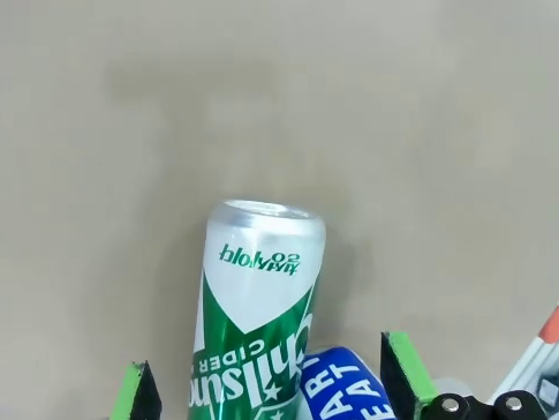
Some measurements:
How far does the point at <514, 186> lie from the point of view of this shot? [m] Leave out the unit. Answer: 0.254
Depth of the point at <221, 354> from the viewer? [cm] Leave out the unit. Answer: 16.4
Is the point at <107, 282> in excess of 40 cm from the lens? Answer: Nope
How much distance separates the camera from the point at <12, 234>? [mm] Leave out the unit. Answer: 183
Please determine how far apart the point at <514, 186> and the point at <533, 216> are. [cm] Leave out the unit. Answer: 3.1
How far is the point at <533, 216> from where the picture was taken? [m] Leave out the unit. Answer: 0.262
